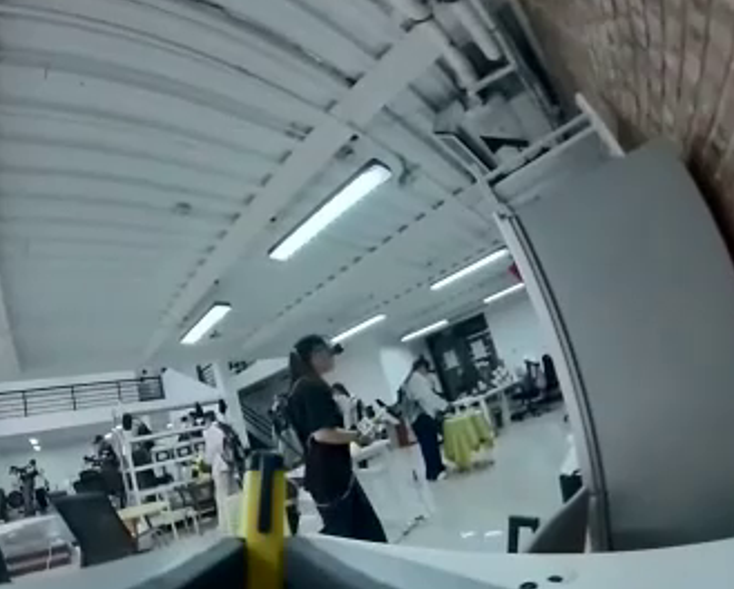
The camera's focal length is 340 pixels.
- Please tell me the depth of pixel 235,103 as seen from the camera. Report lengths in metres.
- 1.843 m
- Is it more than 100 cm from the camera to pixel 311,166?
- yes
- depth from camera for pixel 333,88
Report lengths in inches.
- 80.1 in
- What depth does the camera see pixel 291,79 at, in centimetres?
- 186.3 cm
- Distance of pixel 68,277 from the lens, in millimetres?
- 2328 mm
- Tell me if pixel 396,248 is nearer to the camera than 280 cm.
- no
